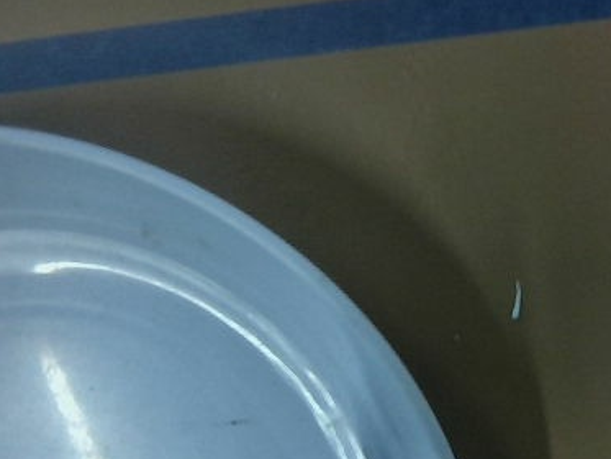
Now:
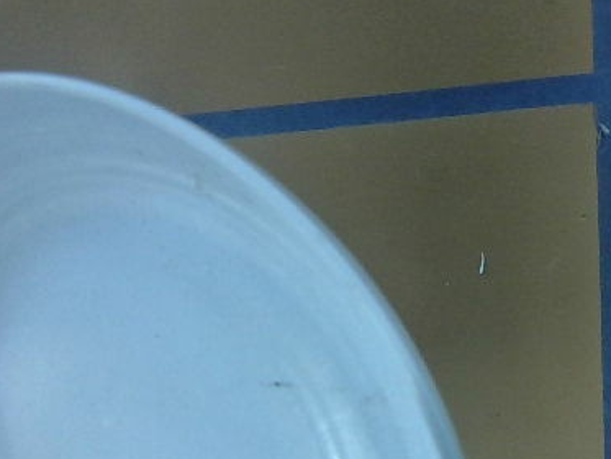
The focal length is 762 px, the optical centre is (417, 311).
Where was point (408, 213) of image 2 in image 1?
[386, 214]
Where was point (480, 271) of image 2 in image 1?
[516, 315]
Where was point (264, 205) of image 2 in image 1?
moved
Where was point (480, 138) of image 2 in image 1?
[514, 76]
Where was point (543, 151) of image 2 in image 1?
out of view
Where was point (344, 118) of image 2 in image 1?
[270, 43]
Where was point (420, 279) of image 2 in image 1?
[407, 329]
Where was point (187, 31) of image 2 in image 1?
out of view
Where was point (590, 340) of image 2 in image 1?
out of view
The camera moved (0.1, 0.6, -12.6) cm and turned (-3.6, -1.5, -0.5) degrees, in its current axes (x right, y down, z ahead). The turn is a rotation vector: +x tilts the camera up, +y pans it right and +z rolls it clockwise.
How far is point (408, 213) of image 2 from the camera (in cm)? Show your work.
Match in image 1: (386, 214)
Lens distortion: small
Corrected for the turn = (386, 214) rotated by (3.6, 1.5, 0.5) degrees = (407, 165)
Disparity in y = 165 - 213 = -48 px
Pixels from centre = 165 - 311 = -146 px
Depth = (focal length * move down - pixels from centre * move ahead) / disparity = (762 * 0.6 - (-146) * (-12.6)) / (-48) = (457.2 - 1839.6) / (-48) = -1382.4 / (-48) = 28.8 cm
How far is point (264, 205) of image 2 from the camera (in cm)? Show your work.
Match in image 1: it moved, so can't triangulate
Depth by eye ≈ 14.2 cm
